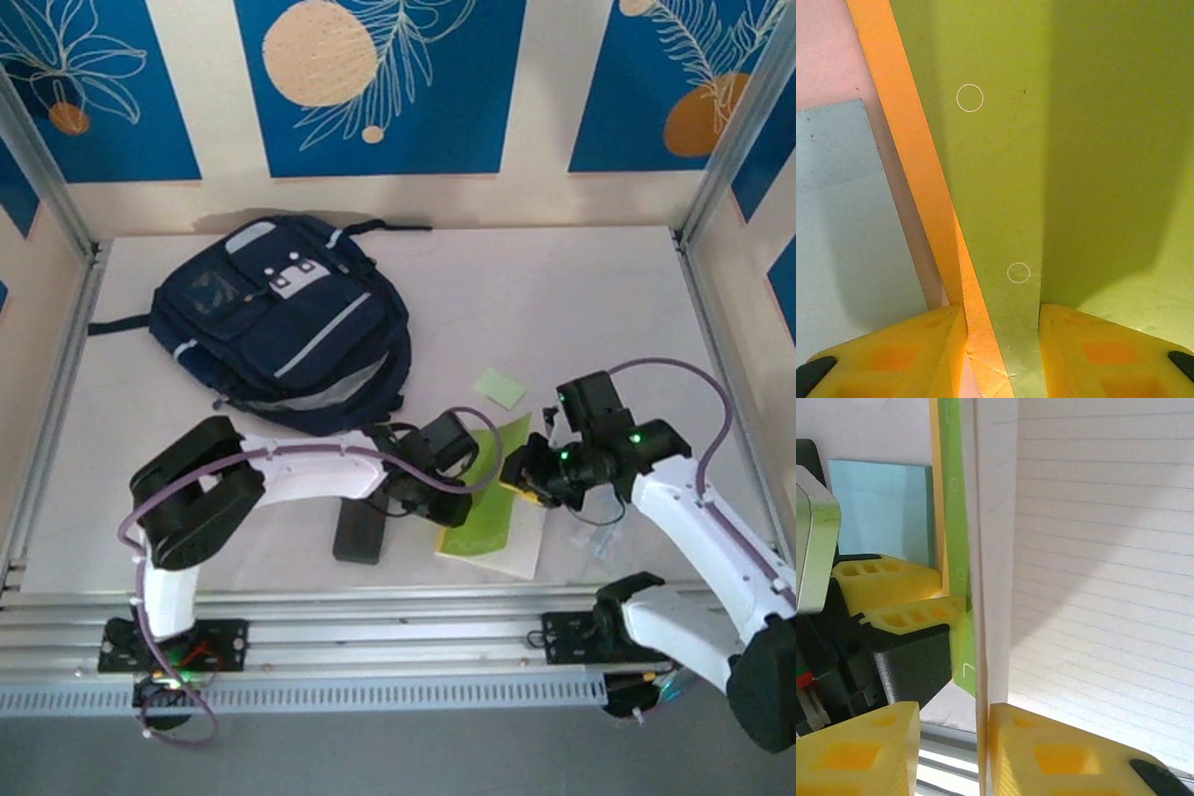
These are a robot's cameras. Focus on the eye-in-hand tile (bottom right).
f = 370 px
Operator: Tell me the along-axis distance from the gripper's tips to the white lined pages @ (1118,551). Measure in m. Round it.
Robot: Approximately 0.08 metres.
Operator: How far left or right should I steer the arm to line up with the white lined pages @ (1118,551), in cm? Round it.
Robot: For the white lined pages @ (1118,551): 7 centimetres right.
